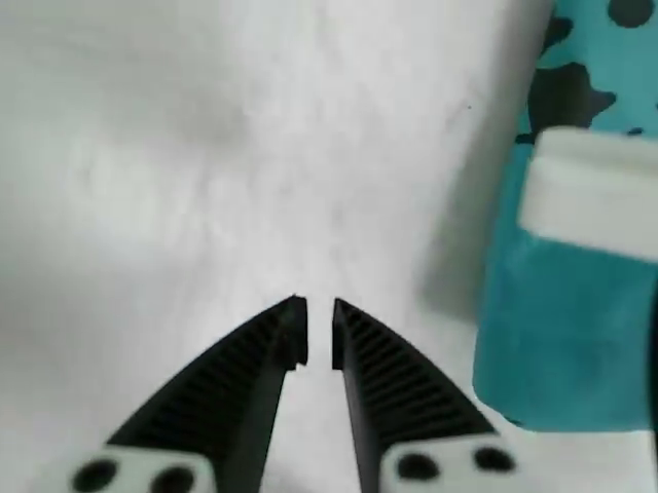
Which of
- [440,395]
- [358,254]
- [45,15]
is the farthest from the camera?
[358,254]

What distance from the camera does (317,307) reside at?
18.6 cm

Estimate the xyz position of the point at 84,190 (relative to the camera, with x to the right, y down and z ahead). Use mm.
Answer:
(-85, -19, 162)

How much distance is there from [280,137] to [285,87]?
0.052 feet

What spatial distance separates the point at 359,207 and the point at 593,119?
0.08m

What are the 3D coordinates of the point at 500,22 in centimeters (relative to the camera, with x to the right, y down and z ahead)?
(5.2, -6.8, 14.1)

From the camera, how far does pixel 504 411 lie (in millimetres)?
160

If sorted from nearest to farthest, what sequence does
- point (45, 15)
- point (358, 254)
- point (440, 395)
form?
point (440, 395) < point (45, 15) < point (358, 254)

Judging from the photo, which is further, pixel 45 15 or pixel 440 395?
pixel 45 15

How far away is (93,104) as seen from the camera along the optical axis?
15.0cm

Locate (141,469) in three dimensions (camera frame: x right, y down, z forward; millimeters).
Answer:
(-29, 34, 72)

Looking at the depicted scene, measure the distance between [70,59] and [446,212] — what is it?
13.3 centimetres

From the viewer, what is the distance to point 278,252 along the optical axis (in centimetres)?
17.4

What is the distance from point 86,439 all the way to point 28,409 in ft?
0.09

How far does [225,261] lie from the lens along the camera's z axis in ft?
0.58

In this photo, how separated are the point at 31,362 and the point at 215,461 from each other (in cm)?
15.8

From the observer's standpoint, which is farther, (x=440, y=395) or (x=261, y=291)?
(x=261, y=291)

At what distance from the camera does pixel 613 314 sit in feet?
0.48

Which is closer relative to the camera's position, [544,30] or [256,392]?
[256,392]

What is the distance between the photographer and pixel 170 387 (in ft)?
0.31

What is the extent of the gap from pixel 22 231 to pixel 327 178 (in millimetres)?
112

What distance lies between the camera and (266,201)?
0.542ft

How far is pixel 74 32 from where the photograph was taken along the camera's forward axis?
0.14 meters
